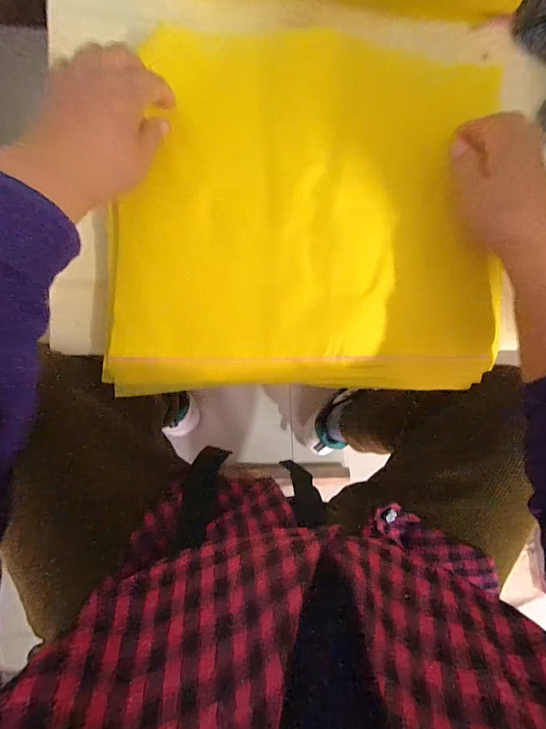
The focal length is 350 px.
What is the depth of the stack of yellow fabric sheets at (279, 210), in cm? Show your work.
Opposite edges: (108, 265), (500, 268)
Physical size ≈ 37.1 cm
Apparent size = √((500 − 108)² + (268 − 265)²) = 392 px
Distance = focal length × physical size ÷ apparent size = 350 × 37.1 ÷ 392 = 33.1 cm
